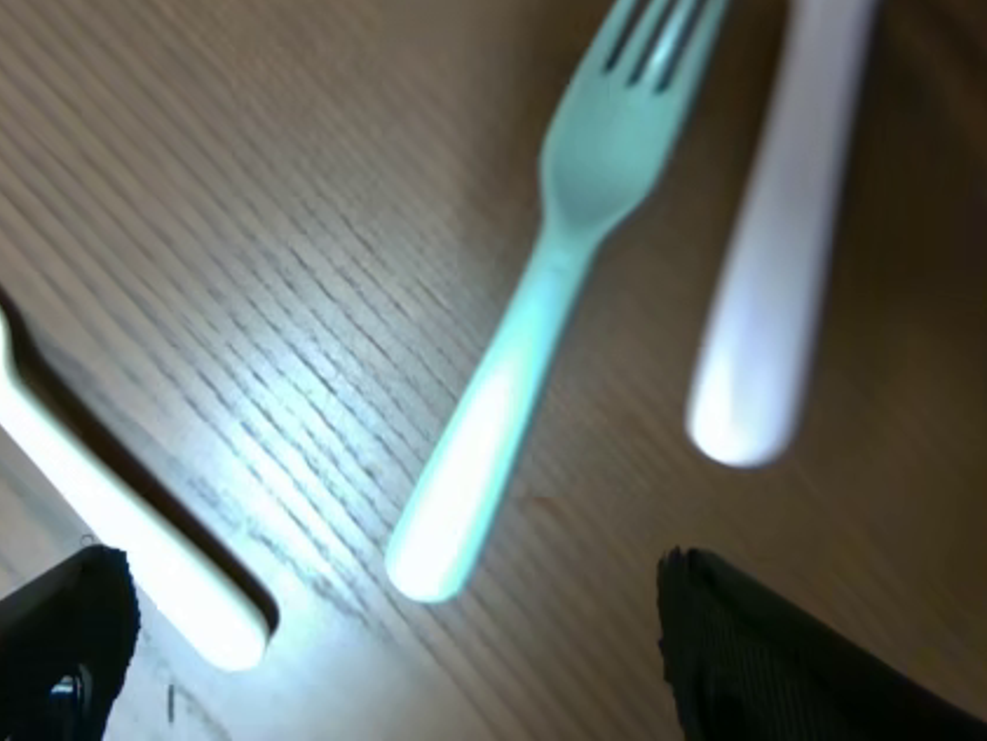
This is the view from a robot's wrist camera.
Tell me the horizontal and vertical moves to align the end effector with the pale green fork located at (629, 94). Measure in centimeters. Just the number. Count left and down as positive.
(-5, -4)
What distance along the pointing axis separates the jaws from the pale green fork located at (629, 94)? Measure in centimeters. Just the number.
10
